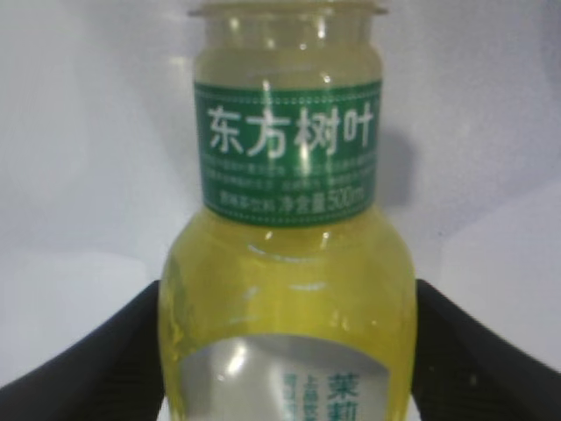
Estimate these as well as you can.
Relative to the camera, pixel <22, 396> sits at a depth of 67 mm.
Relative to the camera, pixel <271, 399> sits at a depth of 85 mm.
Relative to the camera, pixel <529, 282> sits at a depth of 146 mm.
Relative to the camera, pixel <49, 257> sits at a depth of 152 mm.
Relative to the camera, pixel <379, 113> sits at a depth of 123 mm.
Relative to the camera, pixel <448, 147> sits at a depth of 129 mm.
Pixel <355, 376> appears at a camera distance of 86 mm.
